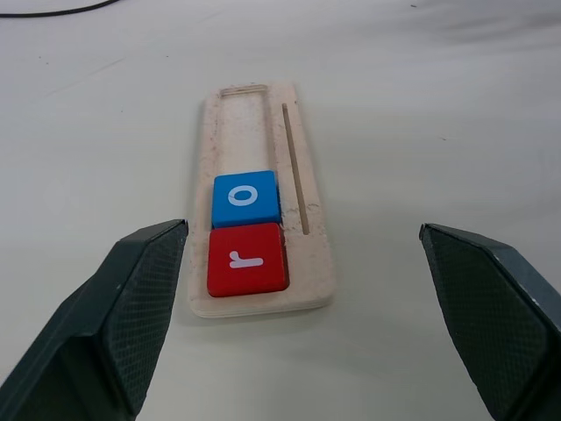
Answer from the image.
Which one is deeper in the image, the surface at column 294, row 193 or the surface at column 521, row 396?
the surface at column 294, row 193
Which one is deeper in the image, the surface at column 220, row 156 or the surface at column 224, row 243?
the surface at column 220, row 156
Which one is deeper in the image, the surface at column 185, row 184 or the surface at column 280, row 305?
the surface at column 185, row 184
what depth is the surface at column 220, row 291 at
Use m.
about 0.140 meters
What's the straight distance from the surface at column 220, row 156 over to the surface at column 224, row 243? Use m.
about 0.071 meters
